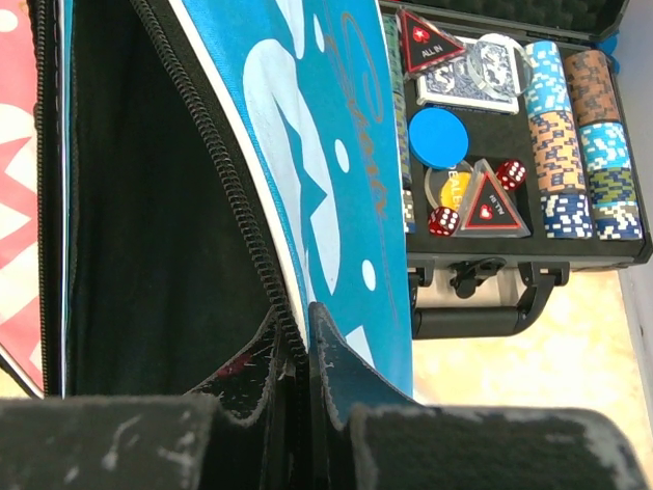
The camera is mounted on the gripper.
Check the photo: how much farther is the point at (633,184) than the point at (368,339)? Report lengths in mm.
From the camera, the point at (633,184) is more distant than the point at (368,339) by 208 millimetres.
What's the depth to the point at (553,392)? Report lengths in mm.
Relative to the camera, the point at (553,392) sits at a depth of 389 millimetres.
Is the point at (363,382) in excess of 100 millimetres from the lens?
No.
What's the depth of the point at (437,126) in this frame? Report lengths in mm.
The distance between the lens and the point at (437,126) is 353 millimetres.
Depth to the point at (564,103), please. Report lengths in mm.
The point at (564,103) is at a depth of 378 millimetres.
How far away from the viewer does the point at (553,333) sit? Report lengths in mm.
Seen from the camera, the point at (553,333) lies at a depth of 403 millimetres.
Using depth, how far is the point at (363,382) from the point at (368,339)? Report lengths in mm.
distance from the point at (363,382) to the point at (368,339) is roughly 101 millimetres
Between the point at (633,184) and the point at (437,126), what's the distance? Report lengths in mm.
Between the point at (633,184) and the point at (437,126), the distance is 186 millimetres.
